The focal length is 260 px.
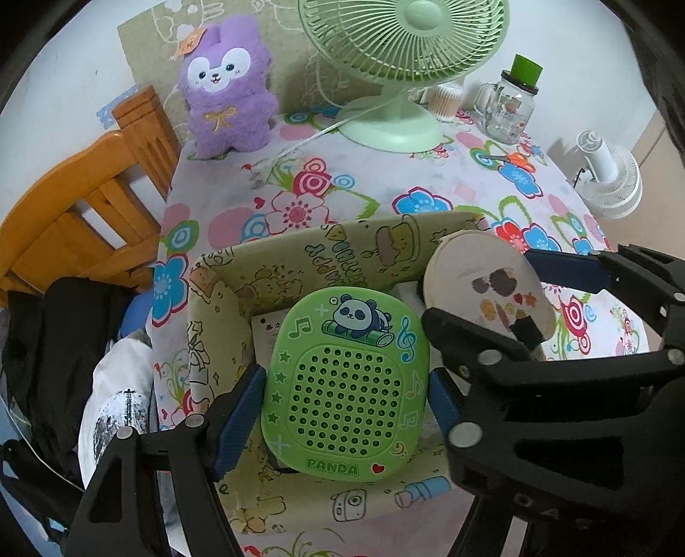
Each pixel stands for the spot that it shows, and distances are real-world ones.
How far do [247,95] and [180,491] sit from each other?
1.279 feet

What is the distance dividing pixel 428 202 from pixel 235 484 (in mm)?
319

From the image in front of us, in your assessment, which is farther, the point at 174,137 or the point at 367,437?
the point at 174,137

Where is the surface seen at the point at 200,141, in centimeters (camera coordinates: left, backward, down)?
(20.9, -28.7, -22.7)

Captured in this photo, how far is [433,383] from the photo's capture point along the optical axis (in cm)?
10.7

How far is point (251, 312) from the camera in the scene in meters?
0.204

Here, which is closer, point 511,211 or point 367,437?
point 367,437

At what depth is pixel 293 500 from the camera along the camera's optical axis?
10.3cm

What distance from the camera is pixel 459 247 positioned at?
0.123 metres

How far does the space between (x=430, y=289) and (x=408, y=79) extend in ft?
0.838

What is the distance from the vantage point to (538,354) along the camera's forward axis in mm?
111

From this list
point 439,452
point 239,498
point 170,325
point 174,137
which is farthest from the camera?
point 174,137

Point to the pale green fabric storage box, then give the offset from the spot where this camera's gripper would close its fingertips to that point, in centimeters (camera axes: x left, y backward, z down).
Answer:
(223, 274), offset (7.6, -2.1, -5.0)

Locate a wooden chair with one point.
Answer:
(86, 189)

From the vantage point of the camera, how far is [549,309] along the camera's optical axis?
11.3 centimetres

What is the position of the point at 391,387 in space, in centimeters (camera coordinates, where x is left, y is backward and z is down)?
(-2.0, -11.0, 3.9)

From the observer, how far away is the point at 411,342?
117mm

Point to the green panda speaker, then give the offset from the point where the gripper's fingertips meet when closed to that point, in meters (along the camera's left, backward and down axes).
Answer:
(345,386), offset (0.000, 0.019, 0.003)

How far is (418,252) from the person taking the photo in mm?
181

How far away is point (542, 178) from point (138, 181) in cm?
76.7
